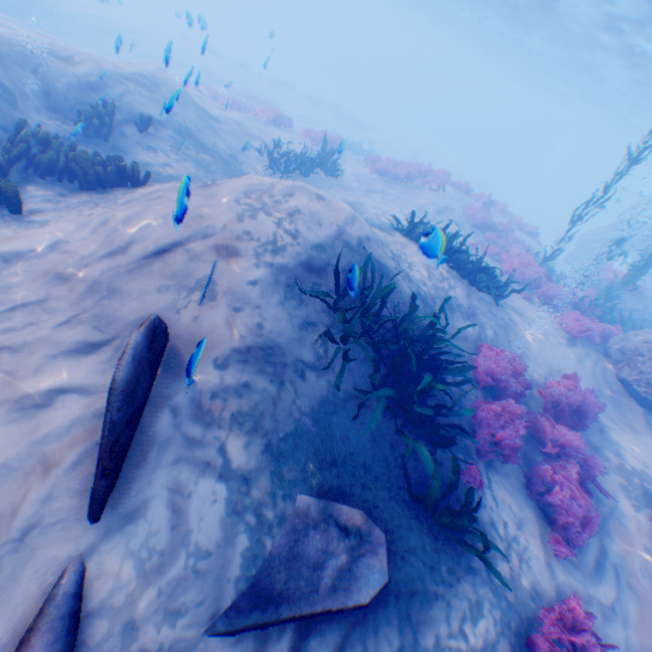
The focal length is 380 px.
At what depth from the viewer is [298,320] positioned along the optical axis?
200 inches

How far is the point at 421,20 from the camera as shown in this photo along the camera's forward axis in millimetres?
50805

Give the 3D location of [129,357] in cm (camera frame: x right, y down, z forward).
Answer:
(-159, 25, 304)

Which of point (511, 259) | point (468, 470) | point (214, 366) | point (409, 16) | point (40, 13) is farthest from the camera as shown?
point (409, 16)

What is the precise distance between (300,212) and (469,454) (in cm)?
454

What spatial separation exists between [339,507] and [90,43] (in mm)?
36427

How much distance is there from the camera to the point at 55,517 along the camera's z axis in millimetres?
3062

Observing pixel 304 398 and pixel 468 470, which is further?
pixel 468 470

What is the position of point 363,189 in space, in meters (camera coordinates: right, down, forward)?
(1.63, -6.16, 17.27)

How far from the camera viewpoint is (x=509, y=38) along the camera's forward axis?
1448 inches

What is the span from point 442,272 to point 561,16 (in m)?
27.3

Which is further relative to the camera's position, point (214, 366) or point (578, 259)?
point (578, 259)

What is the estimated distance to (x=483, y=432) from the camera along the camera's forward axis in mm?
6039

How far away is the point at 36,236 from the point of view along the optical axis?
5522mm

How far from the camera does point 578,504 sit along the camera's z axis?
6031mm

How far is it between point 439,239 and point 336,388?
7.01ft

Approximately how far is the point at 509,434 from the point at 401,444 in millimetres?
1915

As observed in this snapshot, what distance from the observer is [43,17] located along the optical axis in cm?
2502

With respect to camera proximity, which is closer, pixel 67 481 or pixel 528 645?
pixel 67 481

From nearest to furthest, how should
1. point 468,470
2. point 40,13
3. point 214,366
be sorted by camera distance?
point 214,366 < point 468,470 < point 40,13

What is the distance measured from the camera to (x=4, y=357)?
150 inches

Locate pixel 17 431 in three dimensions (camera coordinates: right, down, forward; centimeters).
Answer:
(-276, 94, 333)

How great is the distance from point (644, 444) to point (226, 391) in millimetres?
9657
